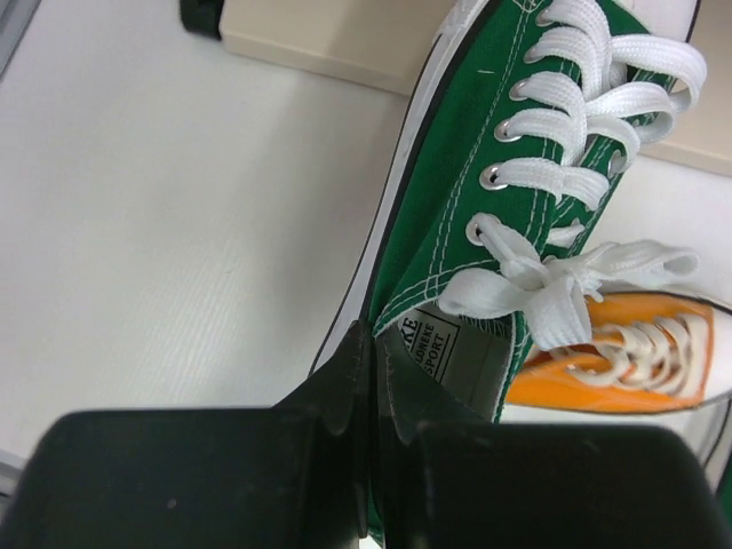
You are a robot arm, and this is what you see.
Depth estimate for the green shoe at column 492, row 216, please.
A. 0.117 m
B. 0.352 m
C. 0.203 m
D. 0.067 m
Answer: A. 0.117 m
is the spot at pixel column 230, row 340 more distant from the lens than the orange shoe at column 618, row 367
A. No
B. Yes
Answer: B. Yes
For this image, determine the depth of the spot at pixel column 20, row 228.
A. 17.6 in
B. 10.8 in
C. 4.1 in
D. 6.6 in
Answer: B. 10.8 in
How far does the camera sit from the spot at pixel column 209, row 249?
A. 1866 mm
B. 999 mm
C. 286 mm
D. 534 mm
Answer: C. 286 mm
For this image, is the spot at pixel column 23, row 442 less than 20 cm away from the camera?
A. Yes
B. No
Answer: B. No
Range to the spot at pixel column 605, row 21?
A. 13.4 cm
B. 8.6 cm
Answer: A. 13.4 cm
